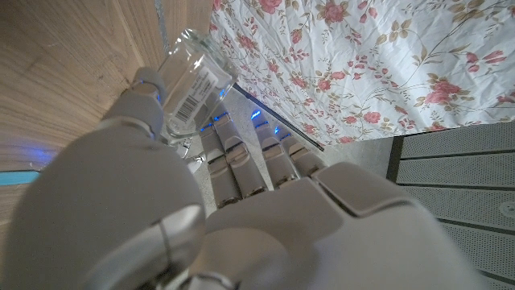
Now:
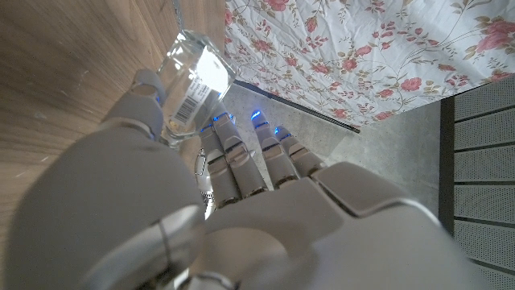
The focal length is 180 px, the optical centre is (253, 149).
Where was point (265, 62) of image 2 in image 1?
[247, 60]
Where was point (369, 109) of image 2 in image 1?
[335, 131]
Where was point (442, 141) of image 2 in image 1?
[388, 173]
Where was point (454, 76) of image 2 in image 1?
[405, 119]
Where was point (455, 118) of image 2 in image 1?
[401, 156]
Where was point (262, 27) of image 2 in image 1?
[250, 24]
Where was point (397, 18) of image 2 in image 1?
[370, 54]
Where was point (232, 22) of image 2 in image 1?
[220, 10]
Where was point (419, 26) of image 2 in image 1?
[386, 66]
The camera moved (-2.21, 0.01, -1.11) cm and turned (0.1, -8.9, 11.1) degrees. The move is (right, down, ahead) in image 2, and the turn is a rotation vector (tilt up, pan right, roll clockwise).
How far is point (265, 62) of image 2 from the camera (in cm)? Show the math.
Match in image 1: (247, 60)
Lens distortion: small, but non-square pixels can throw off triangulation
Depth by eye ≈ 74.8 cm
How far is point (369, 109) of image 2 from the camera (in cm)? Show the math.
Match in image 1: (335, 131)
Lens distortion: small
Corrected for the turn = (335, 131) rotated by (-0.1, 8.9, -11.1) degrees = (366, 110)
Disparity in x = 366 − 369 = -3 px, too small to triangulate
Depth by eye ≈ 85.2 cm
